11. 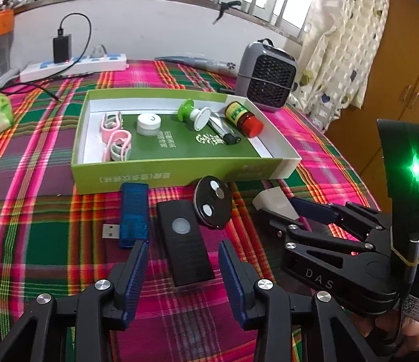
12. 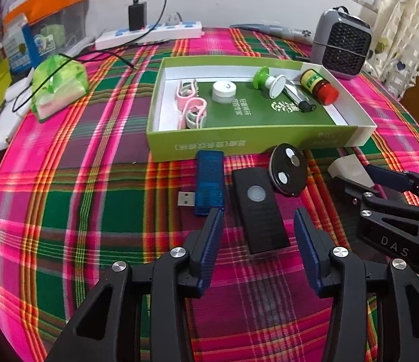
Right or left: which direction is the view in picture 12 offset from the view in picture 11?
left
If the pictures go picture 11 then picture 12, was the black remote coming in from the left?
yes
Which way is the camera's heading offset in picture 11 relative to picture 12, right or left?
right
